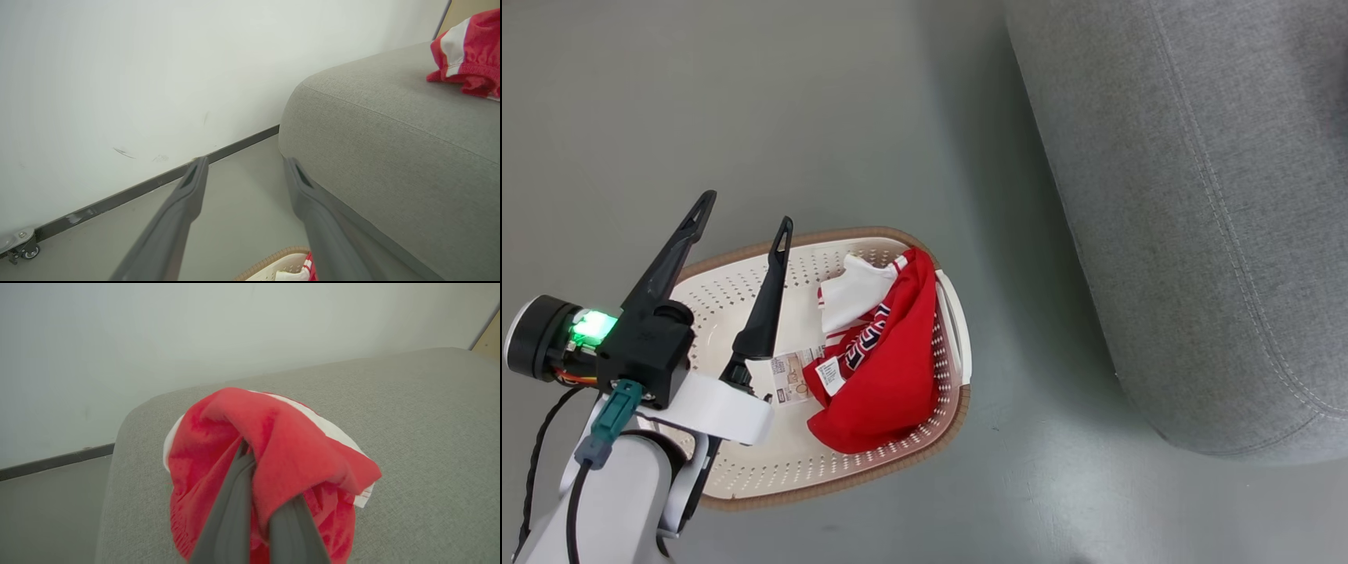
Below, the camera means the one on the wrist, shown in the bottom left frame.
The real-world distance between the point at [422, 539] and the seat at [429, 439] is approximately 0.161 m.
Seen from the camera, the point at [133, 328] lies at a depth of 0.480 m.
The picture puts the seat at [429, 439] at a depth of 0.268 m.
